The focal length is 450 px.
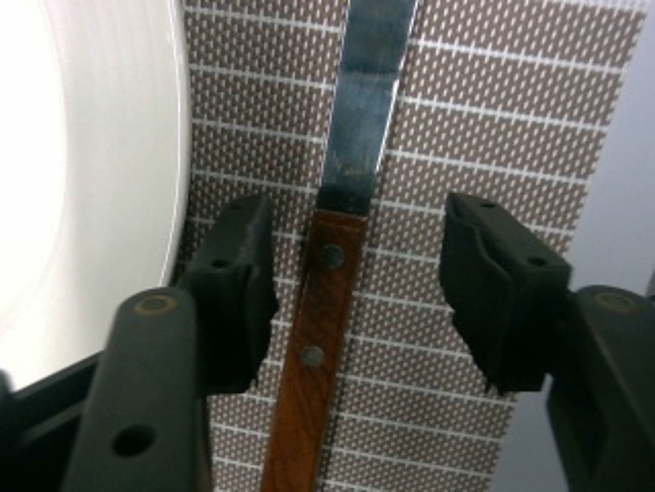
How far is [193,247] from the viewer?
0.124 meters

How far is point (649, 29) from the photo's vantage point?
0.320ft

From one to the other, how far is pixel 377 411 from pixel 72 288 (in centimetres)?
9.1

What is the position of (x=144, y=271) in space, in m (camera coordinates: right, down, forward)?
(-0.040, 0.006, 0.096)

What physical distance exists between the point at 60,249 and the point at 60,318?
1.8cm

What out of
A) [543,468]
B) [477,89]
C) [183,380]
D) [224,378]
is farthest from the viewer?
[543,468]

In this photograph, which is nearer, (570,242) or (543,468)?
(570,242)

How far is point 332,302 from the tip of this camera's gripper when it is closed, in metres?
0.018

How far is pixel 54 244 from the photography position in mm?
113

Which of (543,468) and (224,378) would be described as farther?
(543,468)

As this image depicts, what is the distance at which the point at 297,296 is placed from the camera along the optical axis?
123 mm

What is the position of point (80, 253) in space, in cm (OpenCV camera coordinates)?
(-6.0, 0.2, 10.8)

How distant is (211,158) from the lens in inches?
4.54

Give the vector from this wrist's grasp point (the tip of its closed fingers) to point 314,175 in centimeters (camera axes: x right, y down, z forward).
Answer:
(-1.3, -2.0, 0.3)

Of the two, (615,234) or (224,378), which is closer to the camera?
(224,378)

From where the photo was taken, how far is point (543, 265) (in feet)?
0.243

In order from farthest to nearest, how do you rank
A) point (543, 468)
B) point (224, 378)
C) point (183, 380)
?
point (543, 468) > point (224, 378) > point (183, 380)

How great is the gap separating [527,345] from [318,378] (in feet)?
0.221

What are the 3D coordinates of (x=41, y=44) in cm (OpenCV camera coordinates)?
(-6.7, -4.8, 10.4)

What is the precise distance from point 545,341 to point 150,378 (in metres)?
0.063

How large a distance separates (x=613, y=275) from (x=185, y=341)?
109 mm

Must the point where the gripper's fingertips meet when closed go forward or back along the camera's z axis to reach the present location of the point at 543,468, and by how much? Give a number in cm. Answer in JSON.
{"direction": "forward", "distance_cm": 2.3}

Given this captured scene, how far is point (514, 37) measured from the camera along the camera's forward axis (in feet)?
0.329

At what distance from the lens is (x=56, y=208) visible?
0.113m

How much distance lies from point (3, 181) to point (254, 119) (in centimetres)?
6.9

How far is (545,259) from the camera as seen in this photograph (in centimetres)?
7.4

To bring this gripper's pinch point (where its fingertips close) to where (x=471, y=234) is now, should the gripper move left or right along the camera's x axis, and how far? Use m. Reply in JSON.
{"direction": "right", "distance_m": 0.018}
